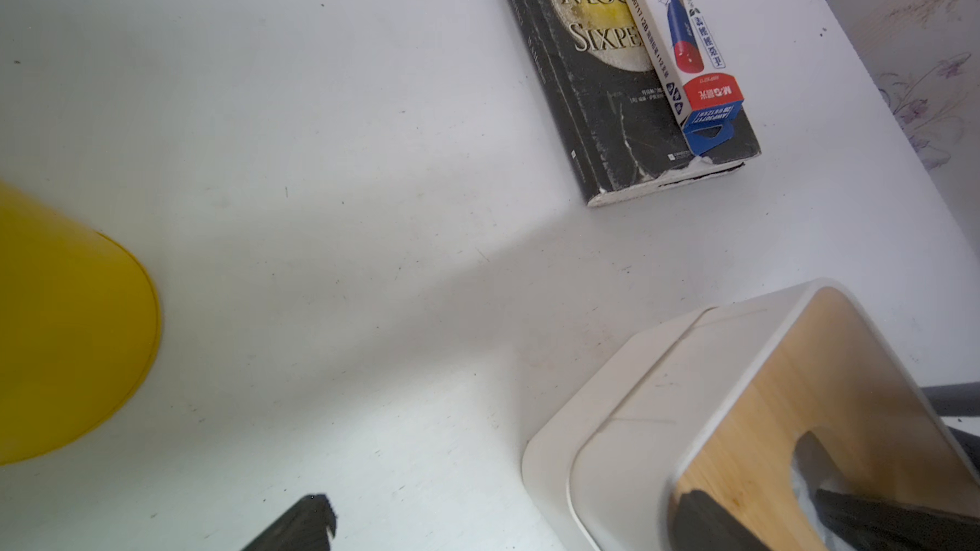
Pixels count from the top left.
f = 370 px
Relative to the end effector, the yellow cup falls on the left.
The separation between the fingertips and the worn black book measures 22.4 cm.
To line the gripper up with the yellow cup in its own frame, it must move 3.7 cm up.
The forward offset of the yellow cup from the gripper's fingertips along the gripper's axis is 4.0 cm.
